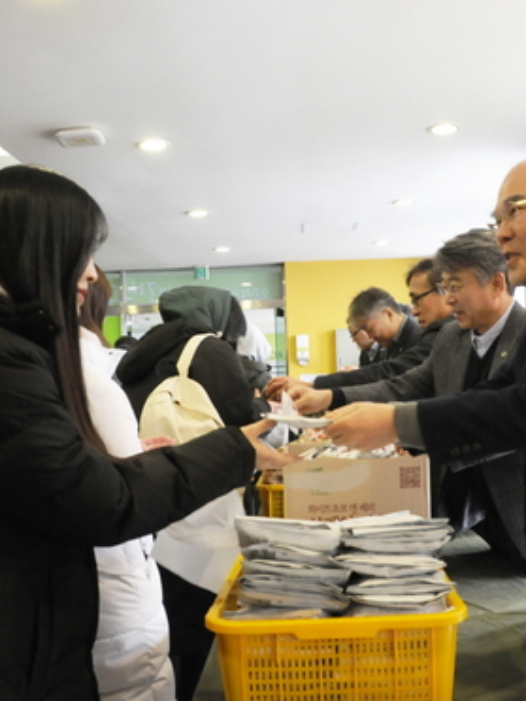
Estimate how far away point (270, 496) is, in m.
2.379
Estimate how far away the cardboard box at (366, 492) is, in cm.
163.2
